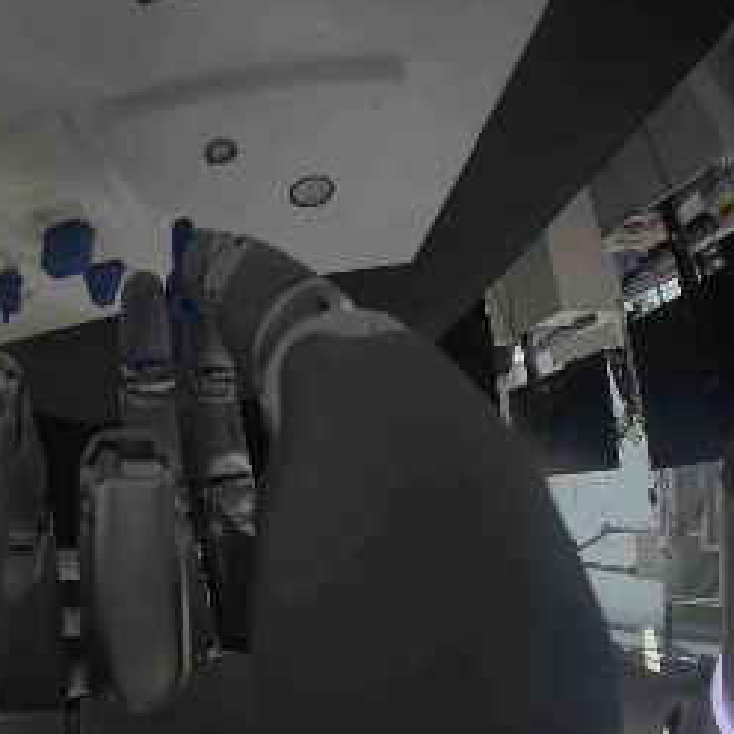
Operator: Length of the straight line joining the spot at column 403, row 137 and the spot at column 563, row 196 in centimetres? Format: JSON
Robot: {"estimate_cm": 14.8}
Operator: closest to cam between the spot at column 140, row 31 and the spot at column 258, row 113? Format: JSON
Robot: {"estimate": "spot at column 140, row 31"}
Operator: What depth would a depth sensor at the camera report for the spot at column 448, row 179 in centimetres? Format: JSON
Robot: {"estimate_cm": 21.6}
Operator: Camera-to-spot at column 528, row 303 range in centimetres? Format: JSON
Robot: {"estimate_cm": 168.5}
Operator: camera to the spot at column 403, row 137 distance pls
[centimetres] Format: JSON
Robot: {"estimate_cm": 17.5}
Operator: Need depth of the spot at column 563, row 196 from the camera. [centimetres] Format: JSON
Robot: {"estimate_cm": 25.9}
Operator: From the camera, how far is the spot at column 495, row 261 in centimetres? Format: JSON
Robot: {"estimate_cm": 34.6}
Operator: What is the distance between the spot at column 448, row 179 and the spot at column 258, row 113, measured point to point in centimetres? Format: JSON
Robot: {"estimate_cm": 11.7}
